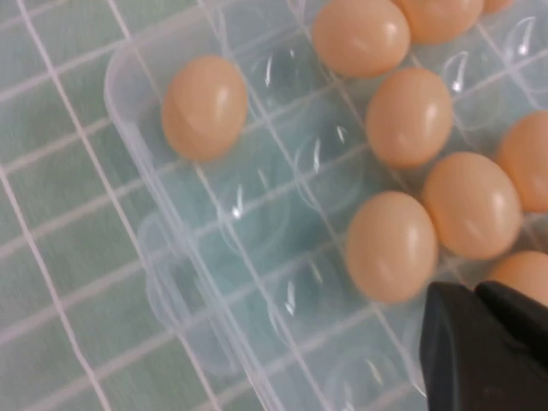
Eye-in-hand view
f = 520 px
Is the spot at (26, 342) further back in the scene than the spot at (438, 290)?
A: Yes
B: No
A: Yes
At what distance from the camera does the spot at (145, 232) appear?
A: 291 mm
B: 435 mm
A: 291 mm
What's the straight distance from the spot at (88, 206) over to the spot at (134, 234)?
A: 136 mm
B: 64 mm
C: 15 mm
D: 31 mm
D: 31 mm
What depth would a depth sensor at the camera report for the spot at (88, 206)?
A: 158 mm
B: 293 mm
B: 293 mm
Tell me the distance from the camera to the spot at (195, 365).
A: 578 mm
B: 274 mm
B: 274 mm
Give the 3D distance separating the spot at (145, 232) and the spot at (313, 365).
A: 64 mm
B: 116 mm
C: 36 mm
B: 116 mm
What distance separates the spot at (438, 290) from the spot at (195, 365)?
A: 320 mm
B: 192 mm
B: 192 mm
